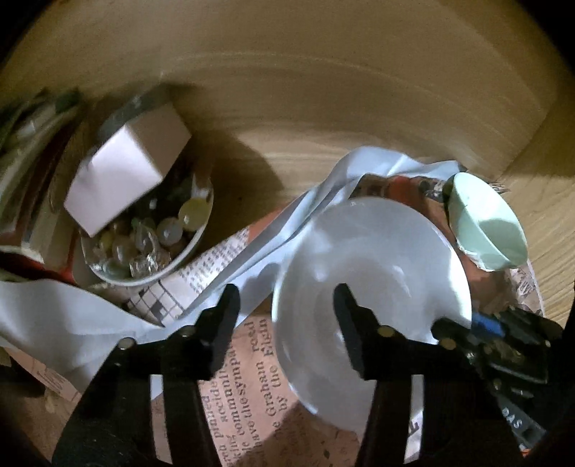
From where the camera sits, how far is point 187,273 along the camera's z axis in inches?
4.88

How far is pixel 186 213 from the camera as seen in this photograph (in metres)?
0.121

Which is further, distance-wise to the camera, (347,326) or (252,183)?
(252,183)

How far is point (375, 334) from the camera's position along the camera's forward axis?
72 millimetres

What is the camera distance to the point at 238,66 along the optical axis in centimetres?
10.5

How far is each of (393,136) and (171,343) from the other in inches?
8.68

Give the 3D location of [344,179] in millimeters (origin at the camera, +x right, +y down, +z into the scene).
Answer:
(46, -43, 173)

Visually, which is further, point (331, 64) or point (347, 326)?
point (331, 64)

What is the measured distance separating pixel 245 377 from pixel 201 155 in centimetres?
15.7

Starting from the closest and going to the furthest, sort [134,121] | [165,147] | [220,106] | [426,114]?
[134,121]
[165,147]
[220,106]
[426,114]

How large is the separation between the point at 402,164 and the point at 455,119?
8.2 centimetres

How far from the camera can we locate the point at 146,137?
0.268 ft

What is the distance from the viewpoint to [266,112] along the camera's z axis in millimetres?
140

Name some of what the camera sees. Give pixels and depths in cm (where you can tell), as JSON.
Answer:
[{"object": "wooden back wall", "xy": [323, 90], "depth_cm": 13.0}, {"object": "white plate", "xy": [381, 259]}, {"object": "white box", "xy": [126, 169], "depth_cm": 7.6}, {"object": "pale green bowl", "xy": [492, 230]}]

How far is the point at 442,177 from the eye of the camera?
0.205 m

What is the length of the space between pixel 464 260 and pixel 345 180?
16.2cm

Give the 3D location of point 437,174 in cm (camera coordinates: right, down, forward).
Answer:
(17.0, -6.4, 20.2)

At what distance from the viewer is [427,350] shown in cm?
6.0
